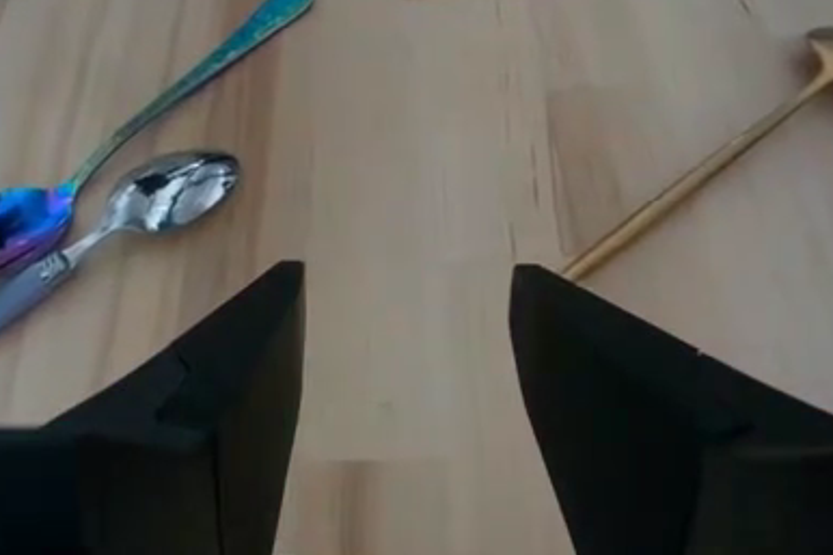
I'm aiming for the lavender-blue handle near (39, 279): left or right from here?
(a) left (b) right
a
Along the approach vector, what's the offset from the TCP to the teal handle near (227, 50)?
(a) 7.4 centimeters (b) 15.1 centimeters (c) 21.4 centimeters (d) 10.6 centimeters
c
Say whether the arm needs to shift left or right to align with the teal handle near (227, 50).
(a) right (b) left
b
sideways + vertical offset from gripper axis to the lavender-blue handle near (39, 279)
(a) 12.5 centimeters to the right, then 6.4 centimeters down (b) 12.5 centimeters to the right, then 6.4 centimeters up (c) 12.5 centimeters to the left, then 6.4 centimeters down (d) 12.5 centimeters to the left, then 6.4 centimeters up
c
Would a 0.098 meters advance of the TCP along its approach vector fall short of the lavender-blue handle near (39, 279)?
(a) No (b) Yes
b
